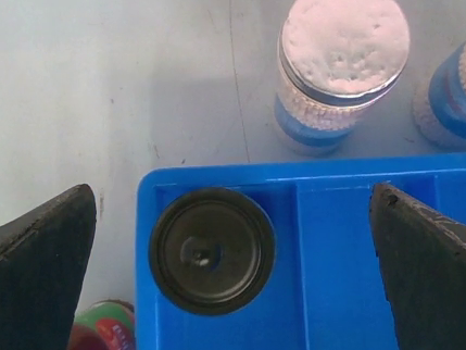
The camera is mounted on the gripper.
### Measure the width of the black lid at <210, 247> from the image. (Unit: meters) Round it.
0.06 m

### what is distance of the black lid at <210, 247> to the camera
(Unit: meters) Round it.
0.22 m

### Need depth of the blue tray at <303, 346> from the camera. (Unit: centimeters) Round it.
28 cm

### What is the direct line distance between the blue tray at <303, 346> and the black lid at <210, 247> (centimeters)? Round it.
11 cm

